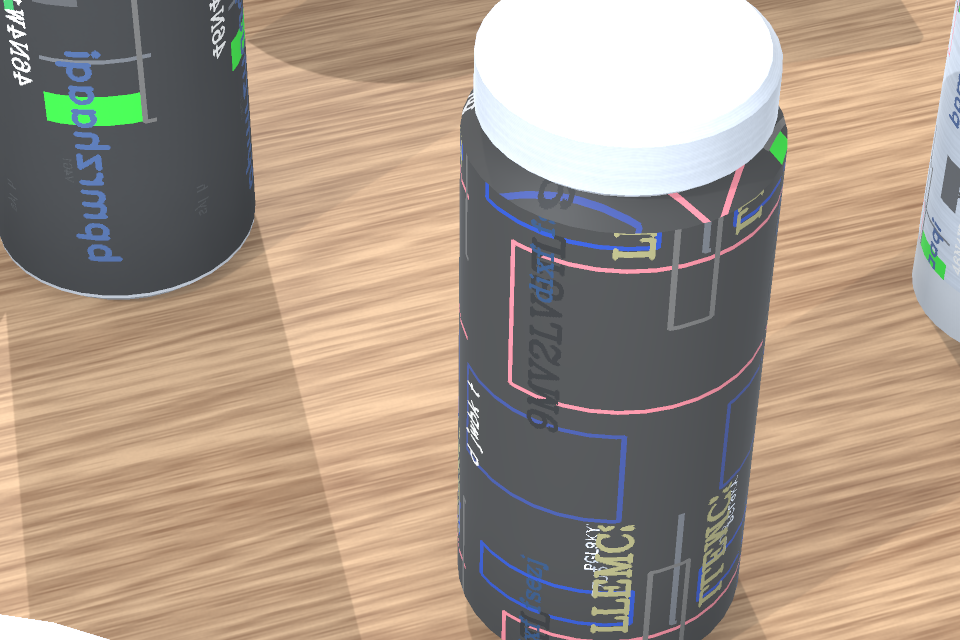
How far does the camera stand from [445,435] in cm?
61.9

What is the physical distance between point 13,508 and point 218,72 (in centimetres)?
11.4

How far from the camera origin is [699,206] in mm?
477

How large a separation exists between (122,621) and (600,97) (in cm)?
17.9

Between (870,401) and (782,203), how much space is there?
3.00 inches

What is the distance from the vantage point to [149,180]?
62.5 centimetres

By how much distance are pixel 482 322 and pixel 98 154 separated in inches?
5.74

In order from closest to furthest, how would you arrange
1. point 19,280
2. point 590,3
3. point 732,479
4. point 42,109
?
point 590,3 < point 732,479 < point 42,109 < point 19,280

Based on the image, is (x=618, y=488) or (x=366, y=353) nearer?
(x=618, y=488)

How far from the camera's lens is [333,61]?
728mm

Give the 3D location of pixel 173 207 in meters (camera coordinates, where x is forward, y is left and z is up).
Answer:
(0.633, 0.075, 0.027)

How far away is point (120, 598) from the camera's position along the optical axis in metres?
0.58

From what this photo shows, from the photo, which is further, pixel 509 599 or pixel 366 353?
pixel 366 353

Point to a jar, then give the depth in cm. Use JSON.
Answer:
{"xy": [613, 311], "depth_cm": 48.8}

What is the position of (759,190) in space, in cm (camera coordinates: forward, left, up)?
(48.4, -5.2, 2.4)

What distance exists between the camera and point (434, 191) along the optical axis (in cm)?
68.6

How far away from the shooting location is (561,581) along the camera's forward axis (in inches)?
21.29

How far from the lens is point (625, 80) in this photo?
47.6 centimetres
